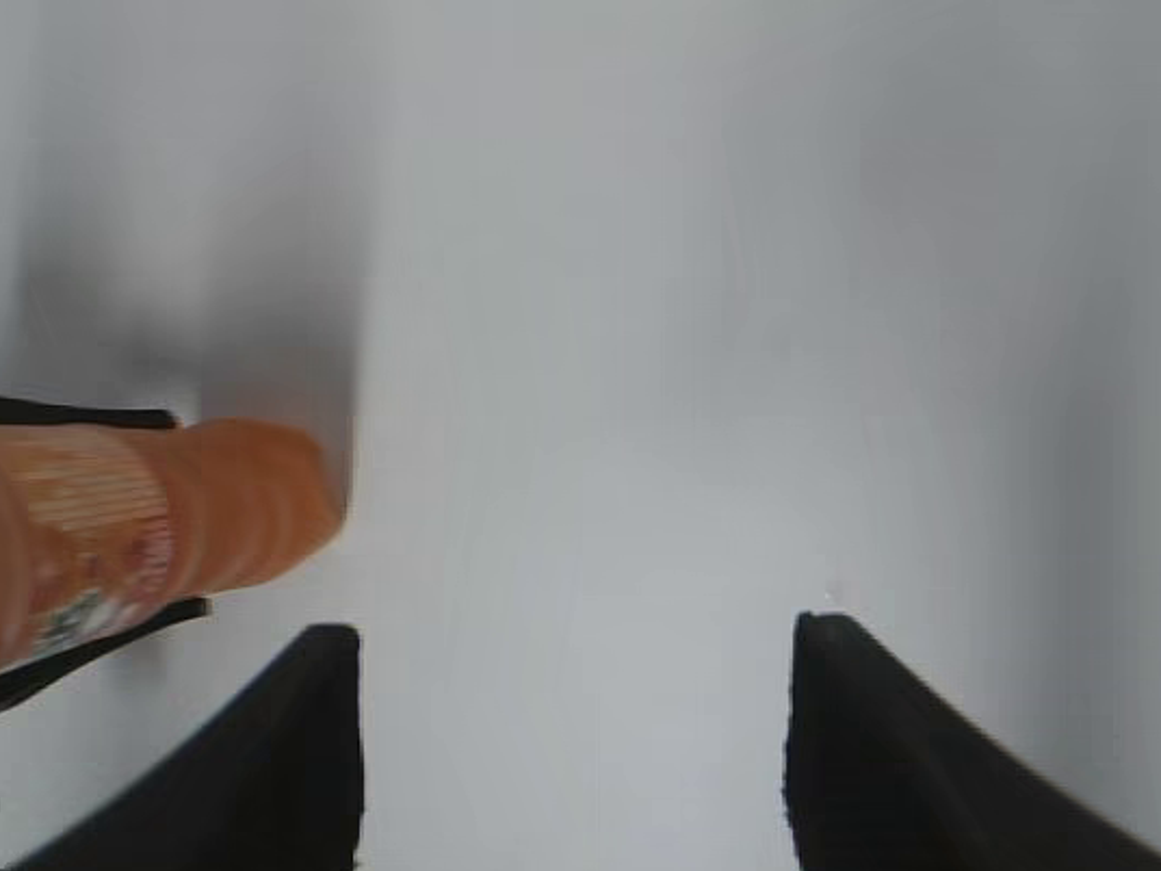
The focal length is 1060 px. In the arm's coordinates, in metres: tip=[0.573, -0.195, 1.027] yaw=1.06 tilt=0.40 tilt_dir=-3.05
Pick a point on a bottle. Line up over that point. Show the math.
Bottle: pixel (105, 542)
Spot straight below the gripper: (735, 483)
Offset right in the image: about -0.146 m
Offset up in the image: about -0.004 m
Image right, in the arm's axes = (cos(yaw), sin(yaw)) = (cos(1.06), sin(1.06)) = (0.489, 0.872)
Image up, in the arm's axes = (-sin(yaw), cos(yaw)) = (-0.872, 0.489)
Move = offset right * image right + offset up * image up = -0.146 * (0.489, 0.872) + (-0.004) * (-0.872, 0.489) = (-0.068, -0.129) m
Target = tip + move = (0.573, -0.195) + (-0.068, -0.129) = (0.505, -0.324) m
Length of the move = sqrt((-0.068)^2 + (-0.129)^2) = 0.146 m
Lined up before the move (within 0.02 m)? 0.146 >= 0.02, so no
